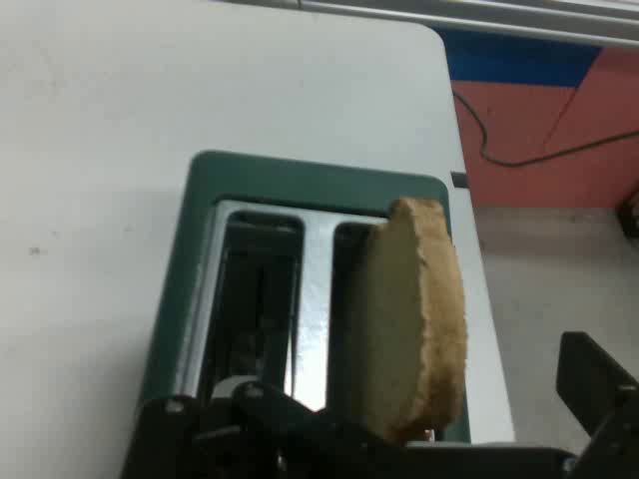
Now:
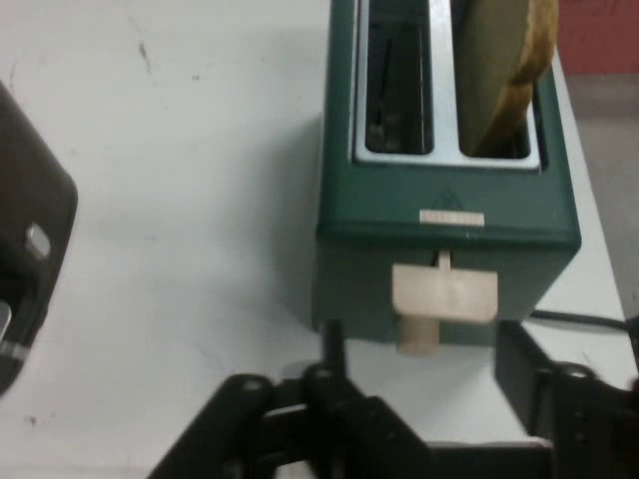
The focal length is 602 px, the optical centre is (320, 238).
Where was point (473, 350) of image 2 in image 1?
out of view
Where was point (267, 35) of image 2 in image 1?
[136, 199]
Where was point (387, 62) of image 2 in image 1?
[260, 289]
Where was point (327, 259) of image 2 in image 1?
out of view
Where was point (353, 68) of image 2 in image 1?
[183, 352]
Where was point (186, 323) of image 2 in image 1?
out of view
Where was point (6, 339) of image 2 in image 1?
out of view
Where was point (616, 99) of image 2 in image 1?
[542, 234]
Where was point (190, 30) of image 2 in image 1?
[38, 185]
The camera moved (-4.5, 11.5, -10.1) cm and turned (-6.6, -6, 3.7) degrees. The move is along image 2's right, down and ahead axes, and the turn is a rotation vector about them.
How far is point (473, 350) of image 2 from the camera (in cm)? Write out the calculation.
Same point in image 1: out of view, so can't triangulate
Depth by eye ≈ 42.3 cm
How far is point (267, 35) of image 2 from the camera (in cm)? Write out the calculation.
Same point in image 1: (136, 199)
Lens distortion: small
Without the rotation = (136, 199) rotated by (6.6, 6, -3.7) degrees = (197, 140)
Shift in y = 140 − 35 = 105 px
Pixels from centre = 140 − 238 = -98 px
Depth = (focal length × move down − pixels from centre × move ahead) ÷ shift = (602 × 11.5 − (-98) × (-10.1)) ÷ 105 = (6923 − 989.8) ÷ 105 = 5933.2 ÷ 105 = 56.5 cm
